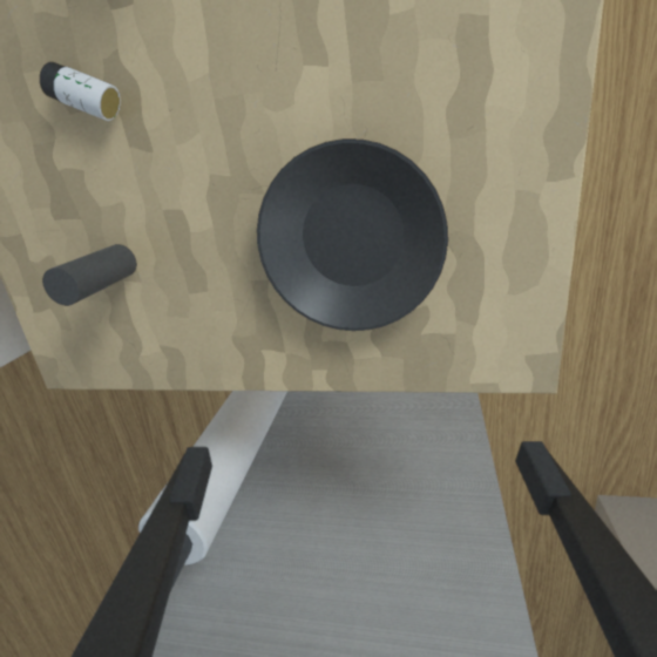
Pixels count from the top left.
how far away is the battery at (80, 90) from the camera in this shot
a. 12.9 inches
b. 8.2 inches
a.

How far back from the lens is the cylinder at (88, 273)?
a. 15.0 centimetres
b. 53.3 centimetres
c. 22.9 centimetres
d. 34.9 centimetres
d.

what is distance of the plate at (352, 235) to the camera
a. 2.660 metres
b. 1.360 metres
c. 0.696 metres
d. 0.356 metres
d.

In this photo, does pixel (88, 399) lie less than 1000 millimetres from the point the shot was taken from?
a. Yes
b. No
b.

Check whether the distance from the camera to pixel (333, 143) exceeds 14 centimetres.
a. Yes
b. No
a.

